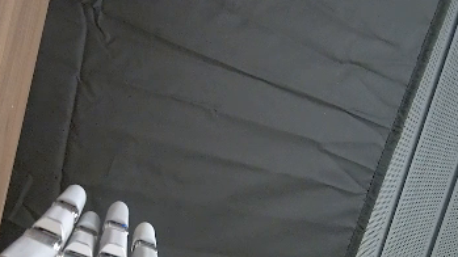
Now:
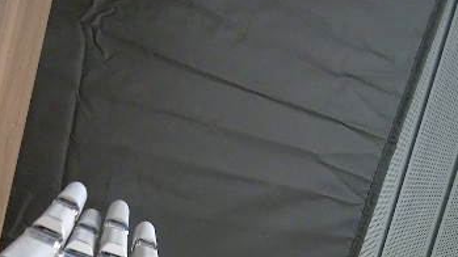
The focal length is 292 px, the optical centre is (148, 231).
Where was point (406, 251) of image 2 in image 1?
[408, 244]
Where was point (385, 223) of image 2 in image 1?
[387, 216]
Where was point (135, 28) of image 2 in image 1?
[137, 10]
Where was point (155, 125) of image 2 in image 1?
[156, 110]
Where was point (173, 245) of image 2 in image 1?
[174, 233]
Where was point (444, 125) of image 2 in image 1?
[450, 117]
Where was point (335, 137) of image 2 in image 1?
[338, 125]
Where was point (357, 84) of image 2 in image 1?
[362, 71]
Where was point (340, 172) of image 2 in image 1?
[343, 161]
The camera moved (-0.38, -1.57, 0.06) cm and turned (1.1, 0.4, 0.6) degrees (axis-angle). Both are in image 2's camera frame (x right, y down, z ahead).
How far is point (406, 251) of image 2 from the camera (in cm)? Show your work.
In image 1: (408, 244)
Lens distortion: small
Without the rotation = (408, 244) rotated by (-1.1, -0.4, -0.6) degrees = (405, 247)
Disparity in y = 247 - 251 = -4 px, too small to triangulate
Depth by eye ≈ 127.0 cm
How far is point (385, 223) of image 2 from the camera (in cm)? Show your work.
In image 1: (387, 216)
Lens distortion: small
Without the rotation = (387, 216) rotated by (-1.1, -0.4, -0.6) degrees = (383, 219)
Disparity in y = 219 - 223 = -4 px, too small to triangulate
Depth by eye ≈ 134.9 cm
